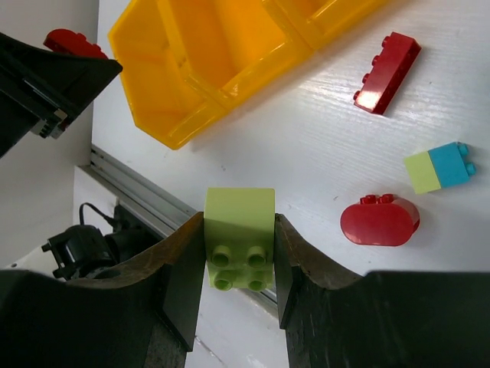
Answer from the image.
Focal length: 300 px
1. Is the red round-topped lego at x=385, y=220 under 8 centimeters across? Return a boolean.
true
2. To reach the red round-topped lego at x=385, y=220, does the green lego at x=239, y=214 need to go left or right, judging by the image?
right
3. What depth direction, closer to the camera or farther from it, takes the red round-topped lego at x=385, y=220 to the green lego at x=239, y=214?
closer
